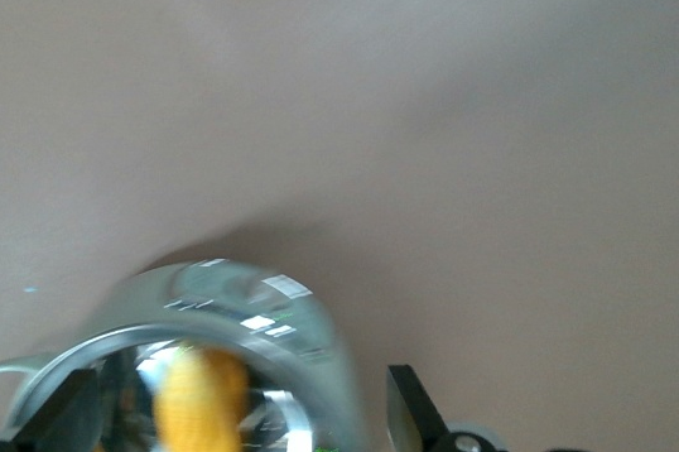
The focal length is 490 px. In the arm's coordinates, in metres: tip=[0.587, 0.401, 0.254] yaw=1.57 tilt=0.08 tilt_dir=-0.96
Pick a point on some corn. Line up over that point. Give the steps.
Corn: pixel (194, 413)
Going straight down, the gripper lands at: (283, 217)
Error right in the image ≈ -0.049 m
Error up in the image ≈ -0.096 m
Image right, in the arm's axes = (cos(yaw), sin(yaw)) = (cos(1.57), sin(1.57)) = (0.001, 1.000)
Image up, in the arm's axes = (-sin(yaw), cos(yaw)) = (-1.000, 0.001)
Move = error right * image right + error up * image up = -0.049 * (0.001, 1.000) + (-0.096) * (-1.000, 0.001) = (0.096, -0.049) m
Goal = tip + move = (0.587, 0.401) + (0.096, -0.049) = (0.683, 0.352) m
Length of the move = sqrt(0.096^2 + (-0.049)^2) = 0.108 m
Lined up already (within 0.02 m)? 0.108 >= 0.02, so no
